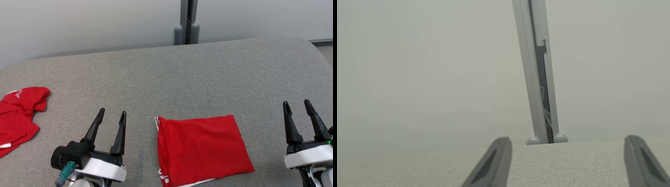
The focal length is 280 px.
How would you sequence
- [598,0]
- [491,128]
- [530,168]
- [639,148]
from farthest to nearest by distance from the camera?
[491,128]
[598,0]
[530,168]
[639,148]

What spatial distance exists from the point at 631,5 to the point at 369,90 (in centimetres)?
69.8

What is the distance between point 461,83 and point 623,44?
0.421m

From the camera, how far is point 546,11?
2.212 ft

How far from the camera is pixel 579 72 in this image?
699 mm

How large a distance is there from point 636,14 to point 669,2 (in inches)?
3.05

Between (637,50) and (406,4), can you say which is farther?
(406,4)

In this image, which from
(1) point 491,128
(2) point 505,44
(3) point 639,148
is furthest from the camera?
(1) point 491,128

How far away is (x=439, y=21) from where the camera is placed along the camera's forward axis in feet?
2.393

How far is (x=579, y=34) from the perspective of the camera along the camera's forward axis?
67.1cm

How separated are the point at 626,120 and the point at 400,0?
62.6cm

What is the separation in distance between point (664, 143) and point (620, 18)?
34.8 cm

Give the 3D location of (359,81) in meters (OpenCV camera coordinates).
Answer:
(-0.366, -0.028, 0.820)

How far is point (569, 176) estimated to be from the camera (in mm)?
350

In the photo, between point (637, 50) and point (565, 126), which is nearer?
point (637, 50)

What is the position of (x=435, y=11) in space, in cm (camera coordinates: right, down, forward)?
(-15.5, -19.0, 72.4)

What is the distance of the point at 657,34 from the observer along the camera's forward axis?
62.5 cm

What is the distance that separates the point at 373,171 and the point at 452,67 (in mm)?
346

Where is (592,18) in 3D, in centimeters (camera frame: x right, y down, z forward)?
(20.7, -18.0, 65.3)

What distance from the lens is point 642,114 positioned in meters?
0.691

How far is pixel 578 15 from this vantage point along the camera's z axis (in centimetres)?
66.0

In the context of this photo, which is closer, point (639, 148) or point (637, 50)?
point (639, 148)

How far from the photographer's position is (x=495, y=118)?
0.782 metres
